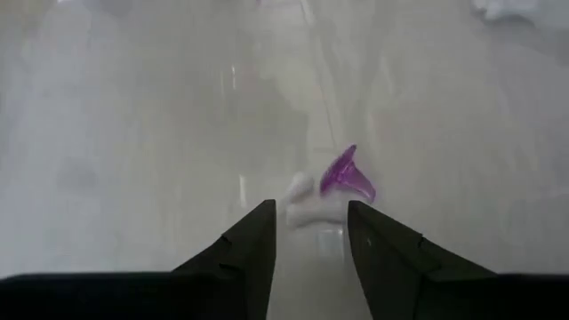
Query: I'd like the distance from the camera to the purple trinket at [347, 174]. Answer in cm.
Result: 12.4
Query: Looking at this photo, what's the depth of the white bone-shaped trinket at [304, 211] in cm?
Result: 12.0
Query: the depth at point [264, 125] in cm?
Result: 13.9
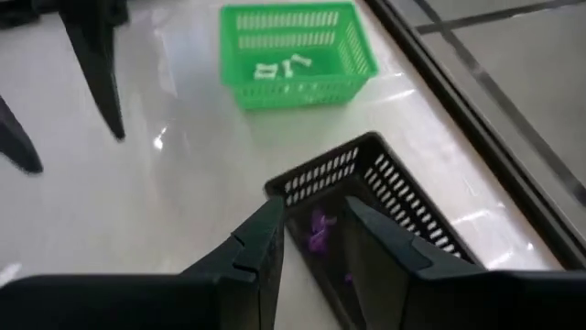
Query: I'd like the distance from the camera to point [410, 94]. Answer in cm.
Result: 35.2
Query: Looking at this photo, what's the depth of point [100, 214] in cm?
Result: 26.6
Query: the depth at the green basket at [292, 55] in cm?
Result: 36.3
